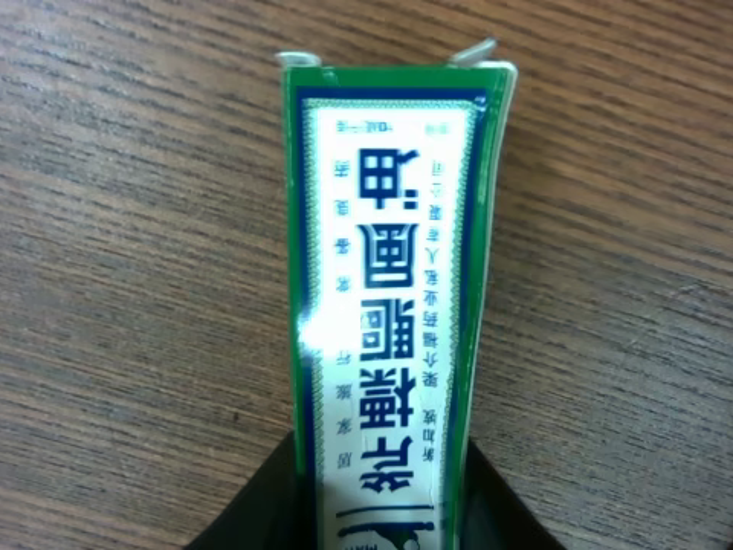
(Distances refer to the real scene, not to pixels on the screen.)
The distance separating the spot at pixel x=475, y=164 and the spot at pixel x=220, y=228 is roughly 5.3cm.
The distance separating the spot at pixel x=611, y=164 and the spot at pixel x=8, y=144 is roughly 11.9cm.
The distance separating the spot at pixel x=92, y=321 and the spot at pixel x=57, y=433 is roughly 2.5cm.
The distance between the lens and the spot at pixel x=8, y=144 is 9.7cm.
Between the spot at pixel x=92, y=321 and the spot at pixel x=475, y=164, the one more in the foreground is the spot at pixel x=475, y=164.
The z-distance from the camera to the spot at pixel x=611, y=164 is 9.8cm.
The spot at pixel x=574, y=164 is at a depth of 9.8cm.
